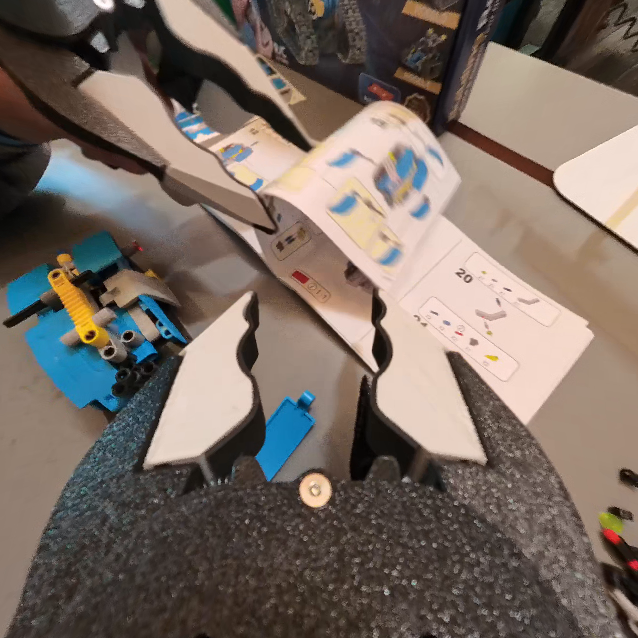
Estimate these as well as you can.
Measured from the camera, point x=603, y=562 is one hundred thirty-three millimetres away.
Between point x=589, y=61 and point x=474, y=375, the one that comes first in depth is point x=474, y=375.
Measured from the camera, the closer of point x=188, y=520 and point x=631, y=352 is point x=188, y=520.
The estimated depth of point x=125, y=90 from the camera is one hundred twenty-one millimetres.
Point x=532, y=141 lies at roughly two hundred sixty-three millimetres from the camera.
